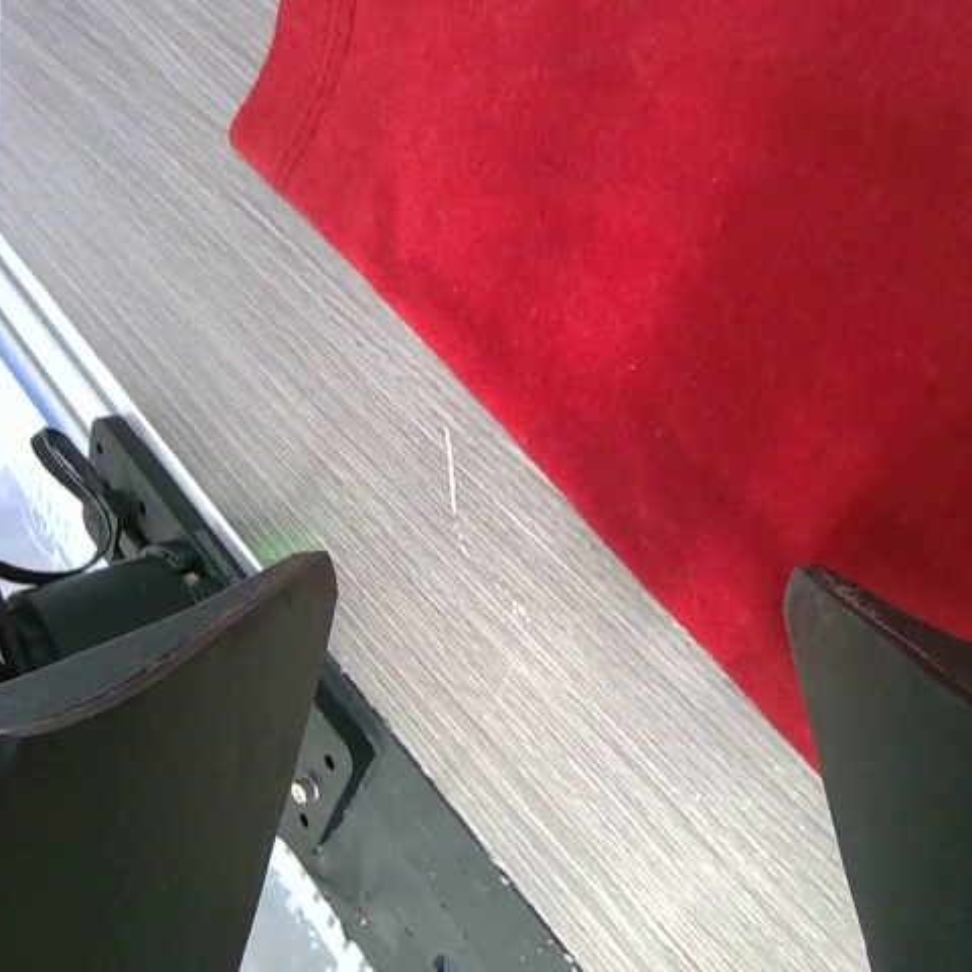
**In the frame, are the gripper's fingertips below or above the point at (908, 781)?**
above

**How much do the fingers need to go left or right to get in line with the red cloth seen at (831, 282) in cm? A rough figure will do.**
right 5 cm

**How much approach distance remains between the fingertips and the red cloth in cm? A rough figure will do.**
4 cm

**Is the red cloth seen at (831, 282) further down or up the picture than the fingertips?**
up

